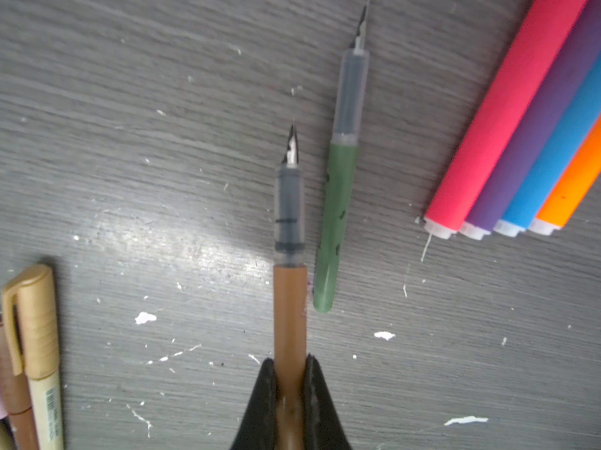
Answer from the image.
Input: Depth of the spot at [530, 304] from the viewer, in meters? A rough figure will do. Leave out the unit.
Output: 0.16
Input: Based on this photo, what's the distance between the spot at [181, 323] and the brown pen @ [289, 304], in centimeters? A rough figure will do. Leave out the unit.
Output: 9
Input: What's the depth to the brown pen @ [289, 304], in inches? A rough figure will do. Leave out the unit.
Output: 3
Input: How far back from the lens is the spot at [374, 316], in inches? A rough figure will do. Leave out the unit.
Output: 6
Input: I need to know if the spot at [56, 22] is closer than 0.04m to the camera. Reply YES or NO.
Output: NO
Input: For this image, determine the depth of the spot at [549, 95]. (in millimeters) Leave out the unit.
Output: 101
